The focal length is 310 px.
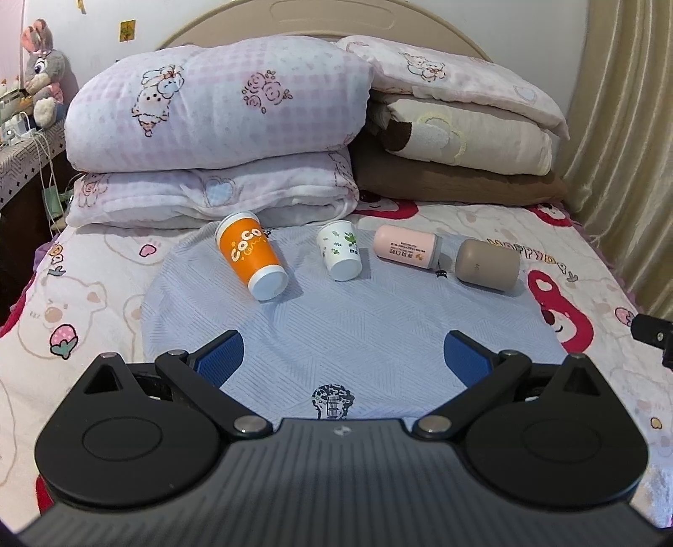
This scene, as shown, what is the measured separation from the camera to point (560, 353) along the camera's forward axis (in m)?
0.41

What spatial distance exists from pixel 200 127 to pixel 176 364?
50.3 cm

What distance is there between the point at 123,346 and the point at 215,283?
0.610 ft

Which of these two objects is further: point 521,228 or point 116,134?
point 521,228

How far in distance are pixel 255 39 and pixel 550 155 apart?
0.79m

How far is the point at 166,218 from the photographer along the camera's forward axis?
21.96 inches

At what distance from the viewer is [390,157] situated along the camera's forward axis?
2.317 ft

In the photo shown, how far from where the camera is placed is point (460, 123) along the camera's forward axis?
0.63 metres

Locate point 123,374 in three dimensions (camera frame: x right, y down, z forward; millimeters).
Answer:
(-64, 34, 72)

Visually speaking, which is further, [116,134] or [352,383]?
[116,134]

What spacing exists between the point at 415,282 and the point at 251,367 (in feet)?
0.98

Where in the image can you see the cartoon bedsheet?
(63, 303)

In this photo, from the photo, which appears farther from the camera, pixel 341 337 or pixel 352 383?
pixel 341 337

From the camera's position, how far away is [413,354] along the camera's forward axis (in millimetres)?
406

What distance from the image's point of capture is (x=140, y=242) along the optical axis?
0.55m

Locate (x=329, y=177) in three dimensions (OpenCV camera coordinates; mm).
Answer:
(-22, -155, 584)

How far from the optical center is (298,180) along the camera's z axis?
0.57 meters

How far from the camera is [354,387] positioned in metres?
0.36
